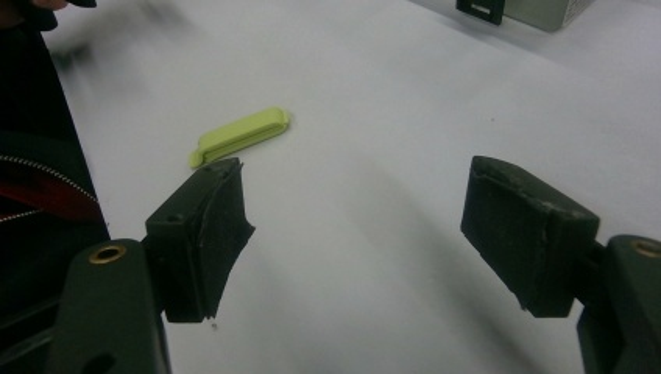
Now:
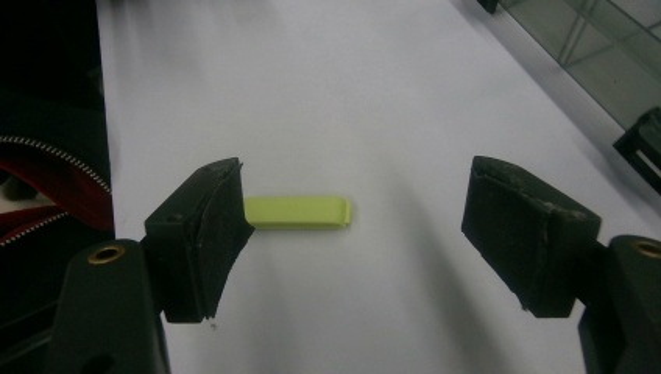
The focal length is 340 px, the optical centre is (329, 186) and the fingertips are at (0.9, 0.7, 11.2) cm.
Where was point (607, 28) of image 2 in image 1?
out of view
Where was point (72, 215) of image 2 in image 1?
[50, 213]
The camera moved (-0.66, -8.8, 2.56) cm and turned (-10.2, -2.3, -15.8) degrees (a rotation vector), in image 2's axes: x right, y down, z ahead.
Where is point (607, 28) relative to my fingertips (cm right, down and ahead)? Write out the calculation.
Same point in image 1: out of view, so can't triangulate
Depth: about 12.5 cm
Right of the camera = (x - centre x) * depth / focal length = (607 - 329) * 12.5 / 340 = 10.2 cm
Down from the camera = (y - centre y) * depth / focal length = (28 - 186) * 12.5 / 340 = -5.8 cm
From the fingertips = (right, down, depth) - fingertips = (10.2, -5.8, 12.5) - (0.9, 0.7, 11.2) = (9.3, -6.5, 1.3) cm
Would closing now pinch that exact spot? no
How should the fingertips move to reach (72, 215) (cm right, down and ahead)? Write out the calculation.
Same point in image 1: (50, 213)
Lens distortion: small
Corrected for the turn = (50, 213) rotated by (10.2, 2.3, 15.8) degrees = (78, 79)
Parallax in y = 79 - 215 = -136 px
Pixels from centre = 79 - 186 = -107 px
Depth = (focal length * move down - pixels from centre * move ahead) / parallax = (340 * (-8.8) - (-107) * 2.56) / (-136) = (-2992 - (-273.92)) / (-136) = -2718.08 / (-136) = 20.0 cm
Right of the camera: about -15.3 cm
Down from the camera: about 1.7 cm
From the fingertips = (right, down, depth) - fingertips = (-15.3, 1.7, 20.0) - (0.9, 0.7, 11.2) = (-16.2, 1.0, 8.8) cm
Would closing now pinch that exact spot? no
